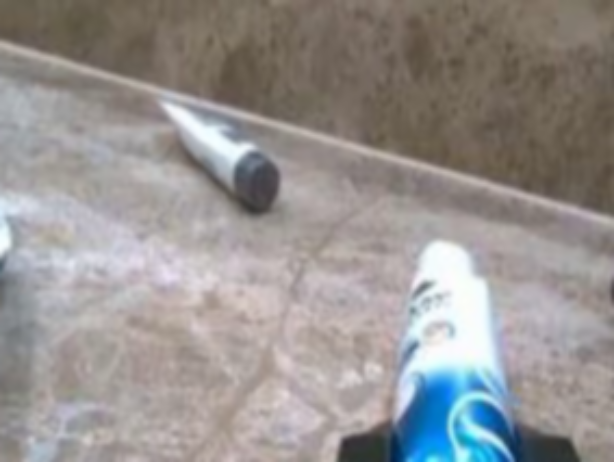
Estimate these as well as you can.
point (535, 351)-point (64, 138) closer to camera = Point (535, 351).
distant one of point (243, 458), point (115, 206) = Point (115, 206).
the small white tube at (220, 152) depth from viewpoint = 0.418 meters.
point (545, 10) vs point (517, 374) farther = Point (545, 10).
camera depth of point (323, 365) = 0.295 meters.
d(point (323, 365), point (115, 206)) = 0.149 meters.
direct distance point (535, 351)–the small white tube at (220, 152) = 0.189 meters.
